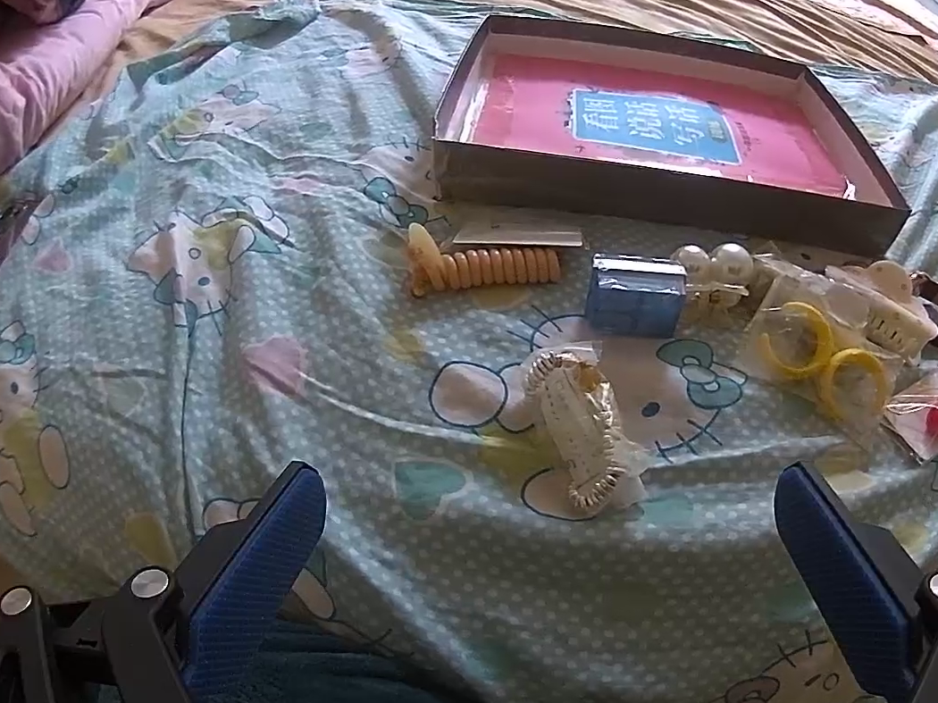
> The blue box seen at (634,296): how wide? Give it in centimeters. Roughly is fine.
4 cm
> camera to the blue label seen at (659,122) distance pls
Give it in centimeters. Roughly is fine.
38 cm
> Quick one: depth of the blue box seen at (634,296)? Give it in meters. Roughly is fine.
0.24 m
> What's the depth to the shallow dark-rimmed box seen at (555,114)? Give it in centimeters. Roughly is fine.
38 cm
